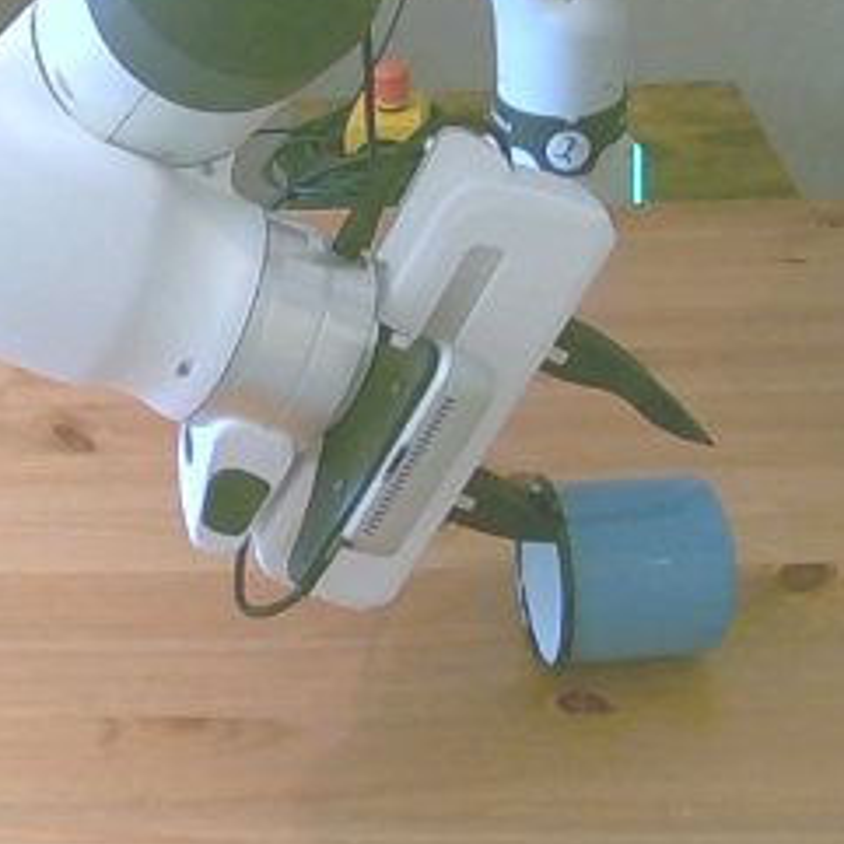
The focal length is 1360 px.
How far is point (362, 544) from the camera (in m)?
0.558
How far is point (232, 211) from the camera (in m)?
0.491
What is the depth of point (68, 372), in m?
0.475
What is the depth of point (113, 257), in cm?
45.4
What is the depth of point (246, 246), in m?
0.481
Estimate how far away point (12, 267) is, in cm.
44.5
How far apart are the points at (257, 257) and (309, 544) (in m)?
0.136
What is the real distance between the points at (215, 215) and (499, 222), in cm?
10.3
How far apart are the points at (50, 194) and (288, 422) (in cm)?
11.9
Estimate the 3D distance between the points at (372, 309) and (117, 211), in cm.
10.1
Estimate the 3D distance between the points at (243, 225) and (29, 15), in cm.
11.6
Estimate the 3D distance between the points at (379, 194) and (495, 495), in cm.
14.7
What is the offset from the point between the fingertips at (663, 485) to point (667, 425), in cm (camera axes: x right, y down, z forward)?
-0.5, -2.9, -2.9
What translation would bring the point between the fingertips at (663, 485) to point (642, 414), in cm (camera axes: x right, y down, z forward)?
-1.6, -3.3, -3.4
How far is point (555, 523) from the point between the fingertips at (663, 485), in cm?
5.4
